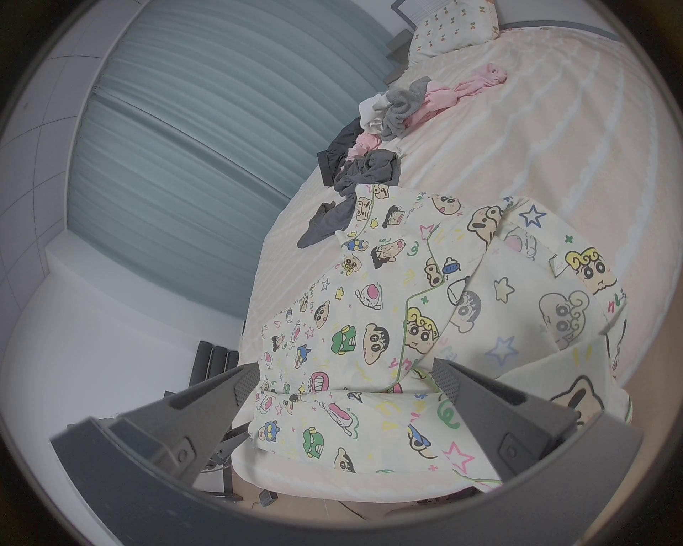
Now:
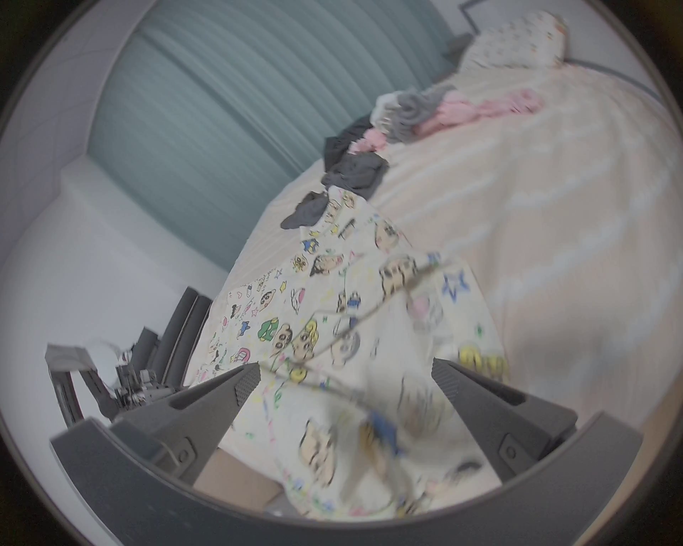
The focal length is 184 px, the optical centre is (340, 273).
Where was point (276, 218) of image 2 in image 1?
[284, 243]
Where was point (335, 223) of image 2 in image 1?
[371, 217]
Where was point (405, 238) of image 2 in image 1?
[463, 201]
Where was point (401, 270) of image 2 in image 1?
[490, 217]
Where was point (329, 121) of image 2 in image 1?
[303, 145]
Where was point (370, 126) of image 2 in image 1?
[361, 131]
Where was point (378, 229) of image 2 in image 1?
[435, 201]
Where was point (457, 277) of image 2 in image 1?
[531, 211]
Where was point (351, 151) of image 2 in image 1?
[350, 157]
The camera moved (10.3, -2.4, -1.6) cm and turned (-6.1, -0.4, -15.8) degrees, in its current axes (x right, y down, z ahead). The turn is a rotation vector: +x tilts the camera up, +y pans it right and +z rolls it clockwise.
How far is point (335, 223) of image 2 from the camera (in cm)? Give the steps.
Match in image 1: (371, 217)
Lens distortion: small
Without the rotation = (371, 217) rotated by (6.1, 0.4, 15.8) degrees = (391, 206)
Disparity in x = 391 − 335 = 56 px
Pixels from centre = 391 − 340 = 51 px
Depth = (focal length × move right − pixels from centre × move ahead) / disparity = (184 × 10.3 − 51 × (-1.6)) / 56 = (1895.2 − (-81.6)) / 56 = 1976.8 / 56 = 35.3 cm
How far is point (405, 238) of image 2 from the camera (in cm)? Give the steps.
Match in image 1: (463, 201)
Lens distortion: too large to triangulate
Depth ≈ 20.5 cm
